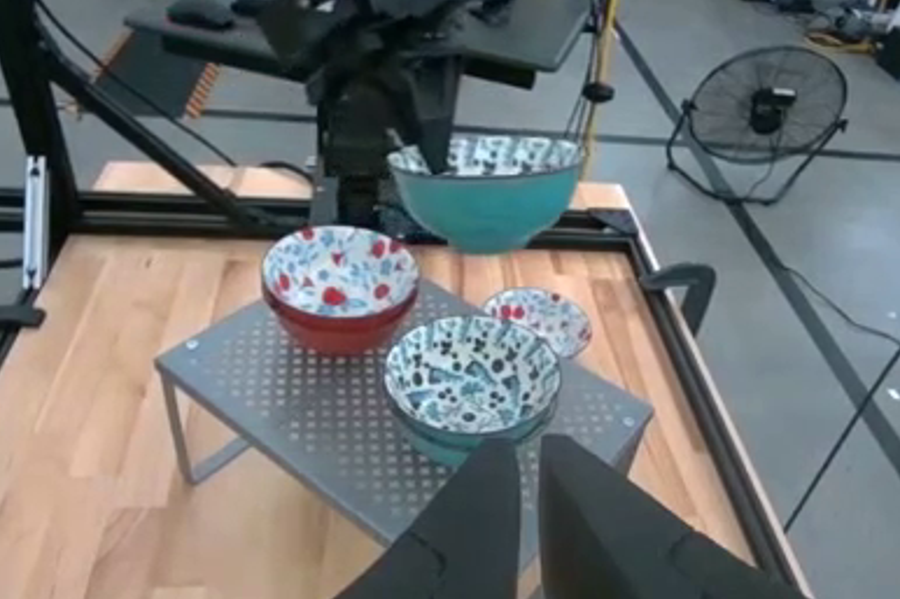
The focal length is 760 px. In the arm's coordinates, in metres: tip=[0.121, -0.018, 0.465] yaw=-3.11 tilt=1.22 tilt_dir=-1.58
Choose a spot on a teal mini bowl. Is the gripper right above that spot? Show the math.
Teal mini bowl: at (472, 374)
Going straight down, the gripper lands: below the picture
Error right in the picture ≈ 0.024 m
Error up in the picture ≈ 0.285 m
Picture right, in the arm's axes = (cos(yaw), sin(yaw)) = (cos(-3.11), sin(-3.11)) = (-1.000, -0.032)
Picture up, in the arm's axes = (-sin(yaw), cos(yaw)) = (0.032, -1.000)
Move = error right × picture right + error up × picture up = 0.024 × (-1.000, -0.032) + 0.285 × (0.032, -1.000) = (-0.015, -0.286) m
New position = tip + move = (0.121, -0.018) + (-0.015, -0.286) = (0.106, -0.304) m
Length of the move = √((-0.015)² + (-0.286)²) = 0.286 m
Lined up (within 0.02 m)? 0.286 ≥ 0.02, so no
